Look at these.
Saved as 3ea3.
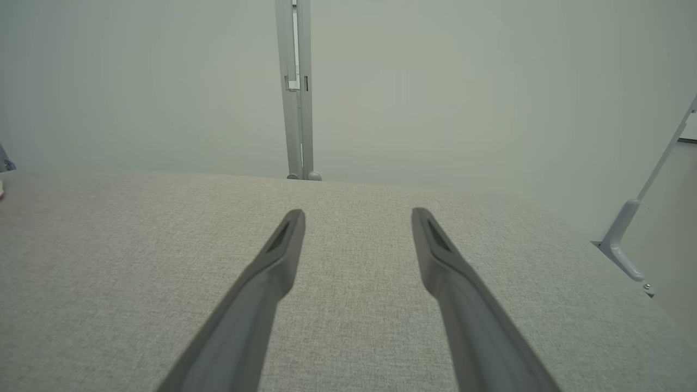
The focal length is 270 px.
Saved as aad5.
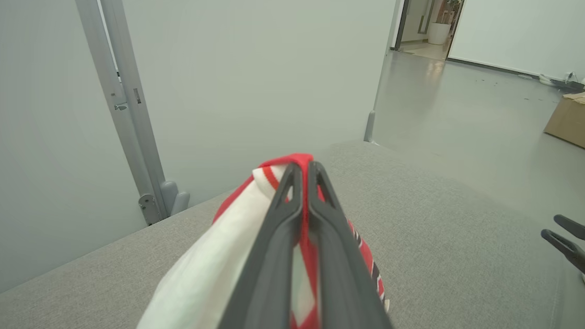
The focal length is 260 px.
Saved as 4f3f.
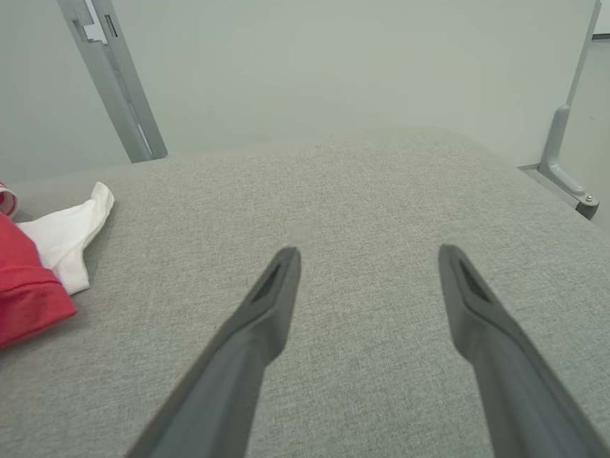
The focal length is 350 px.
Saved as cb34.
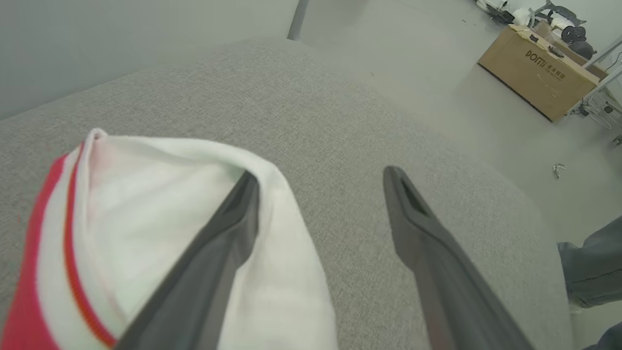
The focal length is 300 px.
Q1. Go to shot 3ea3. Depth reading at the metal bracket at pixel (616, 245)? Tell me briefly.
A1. Looks like 818 mm.

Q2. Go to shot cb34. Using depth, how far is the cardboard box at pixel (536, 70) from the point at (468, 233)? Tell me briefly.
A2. Around 1683 mm, point to point.

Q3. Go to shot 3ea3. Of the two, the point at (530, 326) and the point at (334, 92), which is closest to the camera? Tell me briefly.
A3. The point at (530, 326), I think.

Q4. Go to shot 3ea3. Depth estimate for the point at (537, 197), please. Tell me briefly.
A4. Roughly 771 mm.

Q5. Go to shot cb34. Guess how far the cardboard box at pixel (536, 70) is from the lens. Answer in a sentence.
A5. It's roughly 1509 mm from the lens.

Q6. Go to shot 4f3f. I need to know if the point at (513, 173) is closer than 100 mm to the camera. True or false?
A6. false

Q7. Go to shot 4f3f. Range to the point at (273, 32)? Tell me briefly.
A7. Maybe 650 mm.

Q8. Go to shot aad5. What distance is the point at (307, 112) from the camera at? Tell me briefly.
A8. About 949 mm.

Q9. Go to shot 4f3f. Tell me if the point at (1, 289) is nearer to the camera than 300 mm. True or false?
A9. true

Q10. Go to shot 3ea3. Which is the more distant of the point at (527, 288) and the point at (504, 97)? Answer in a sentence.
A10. The point at (504, 97) lies farther out.

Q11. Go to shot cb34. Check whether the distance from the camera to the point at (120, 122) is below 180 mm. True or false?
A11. false

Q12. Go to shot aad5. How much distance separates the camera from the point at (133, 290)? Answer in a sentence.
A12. The point at (133, 290) sits about 310 mm away.

